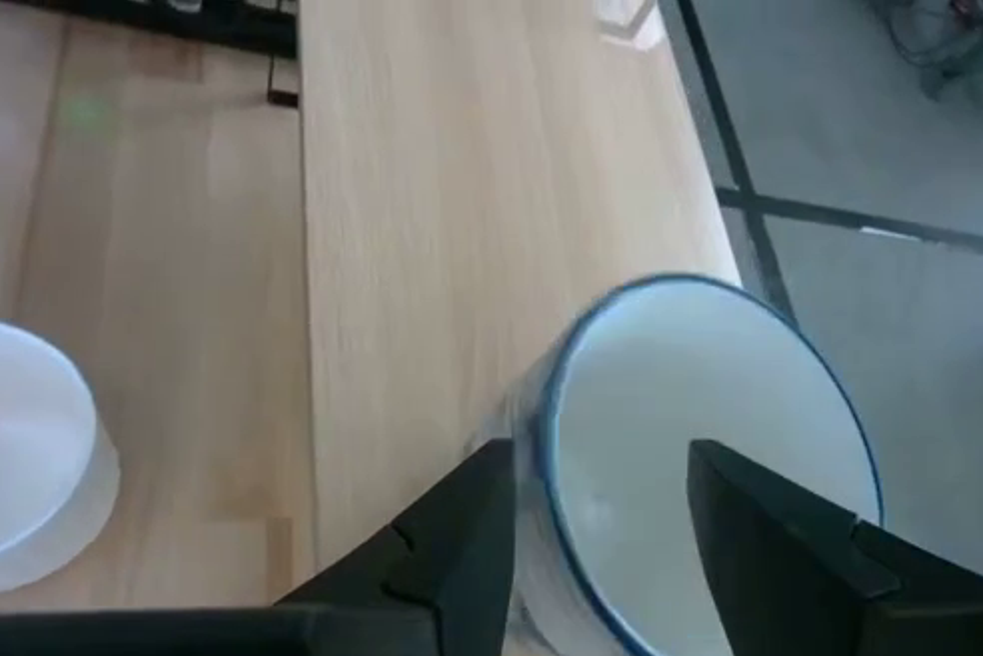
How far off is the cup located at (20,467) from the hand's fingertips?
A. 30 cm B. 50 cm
A
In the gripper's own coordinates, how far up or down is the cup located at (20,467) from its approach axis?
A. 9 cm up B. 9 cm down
B
